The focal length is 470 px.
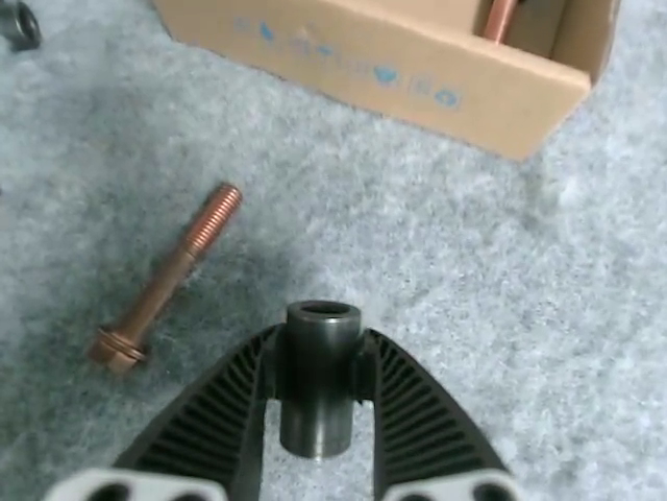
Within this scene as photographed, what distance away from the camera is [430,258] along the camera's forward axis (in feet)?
0.571

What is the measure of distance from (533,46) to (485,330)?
12.1 centimetres

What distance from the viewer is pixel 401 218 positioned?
177 mm

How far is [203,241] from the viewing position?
0.548ft

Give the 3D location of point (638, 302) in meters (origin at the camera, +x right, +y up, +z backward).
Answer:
(0.108, -0.019, -0.174)

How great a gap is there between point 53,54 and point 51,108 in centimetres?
2.4

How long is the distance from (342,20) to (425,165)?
0.204ft

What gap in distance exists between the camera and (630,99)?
0.644 feet

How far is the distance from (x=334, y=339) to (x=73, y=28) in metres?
0.173

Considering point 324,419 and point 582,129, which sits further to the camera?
point 582,129

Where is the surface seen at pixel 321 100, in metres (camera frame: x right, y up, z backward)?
(-0.009, 0.060, -0.189)

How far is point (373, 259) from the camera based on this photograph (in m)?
0.173

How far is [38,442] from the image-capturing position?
0.153m

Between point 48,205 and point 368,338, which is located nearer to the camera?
point 368,338

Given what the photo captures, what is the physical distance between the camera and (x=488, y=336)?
0.551 feet

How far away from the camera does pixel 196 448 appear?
0.083m

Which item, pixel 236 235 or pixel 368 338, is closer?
pixel 368 338

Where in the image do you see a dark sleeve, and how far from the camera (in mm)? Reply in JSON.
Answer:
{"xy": [318, 360], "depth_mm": 114}
